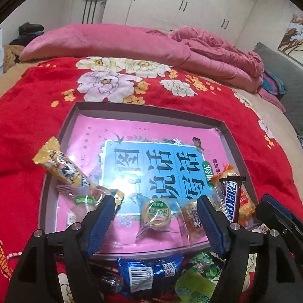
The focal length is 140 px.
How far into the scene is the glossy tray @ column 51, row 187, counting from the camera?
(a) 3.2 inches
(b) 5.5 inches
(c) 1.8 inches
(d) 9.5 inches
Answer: (b) 5.5 inches
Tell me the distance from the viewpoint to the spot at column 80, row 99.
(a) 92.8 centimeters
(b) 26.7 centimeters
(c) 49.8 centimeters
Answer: (b) 26.7 centimeters
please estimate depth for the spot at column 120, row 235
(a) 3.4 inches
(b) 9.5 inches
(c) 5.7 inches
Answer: (c) 5.7 inches
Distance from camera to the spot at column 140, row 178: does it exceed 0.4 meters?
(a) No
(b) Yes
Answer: (a) No
